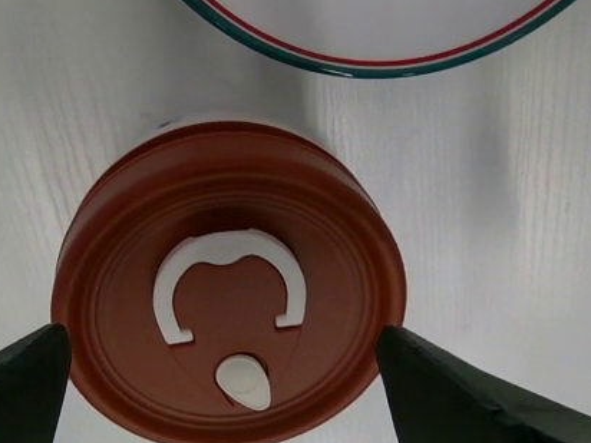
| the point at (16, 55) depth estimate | 20.2 cm |
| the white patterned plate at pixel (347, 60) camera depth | 20.0 cm |
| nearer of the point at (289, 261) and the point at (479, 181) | the point at (289, 261) |
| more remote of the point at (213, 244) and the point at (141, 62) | the point at (141, 62) |
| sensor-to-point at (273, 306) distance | 17.3 cm |
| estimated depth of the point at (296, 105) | 22.4 cm |
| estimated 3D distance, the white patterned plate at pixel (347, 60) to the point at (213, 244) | 8.4 cm |
